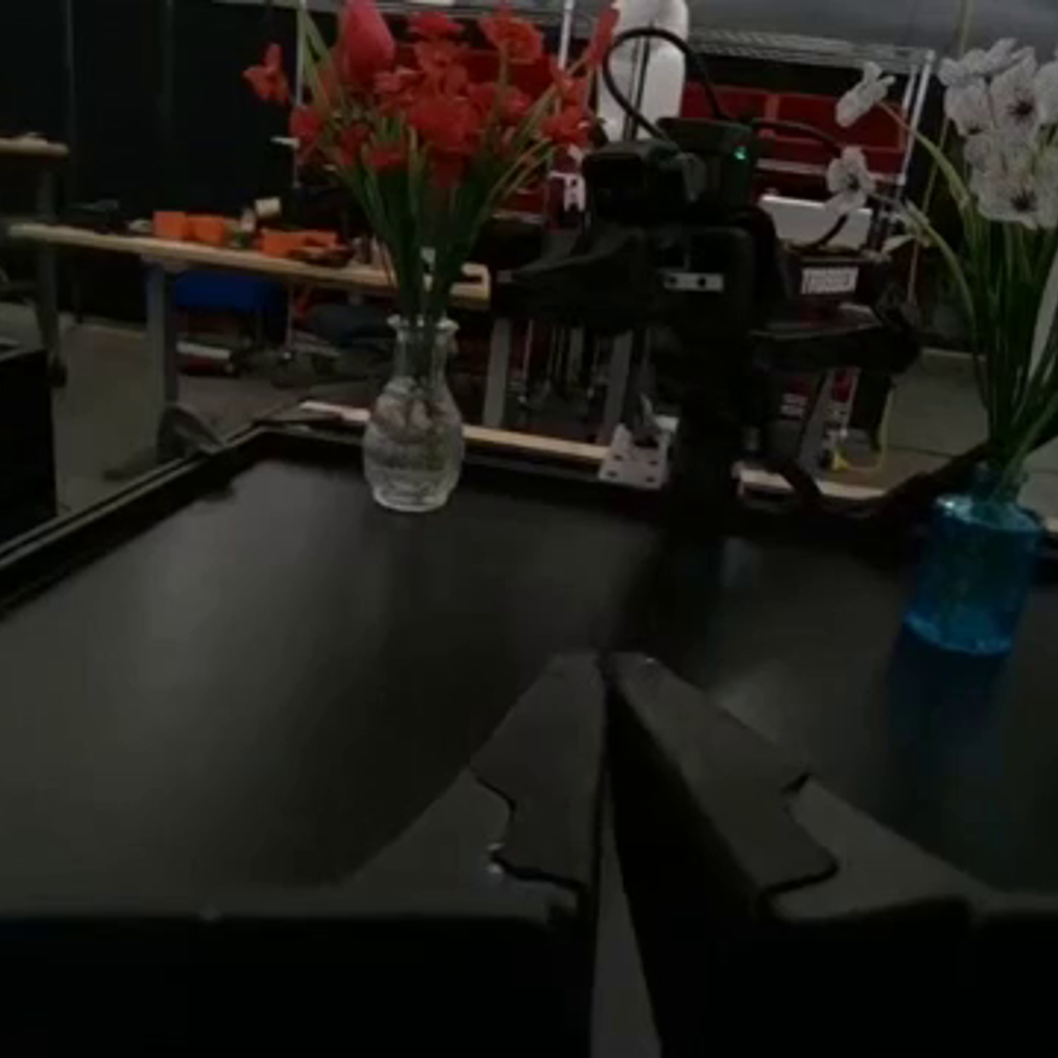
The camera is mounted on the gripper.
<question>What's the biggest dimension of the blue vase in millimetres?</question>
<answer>about 101 millimeters</answer>
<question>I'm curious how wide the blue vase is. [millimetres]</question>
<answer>about 61 millimeters</answer>
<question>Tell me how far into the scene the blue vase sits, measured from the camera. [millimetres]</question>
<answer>about 555 millimeters</answer>
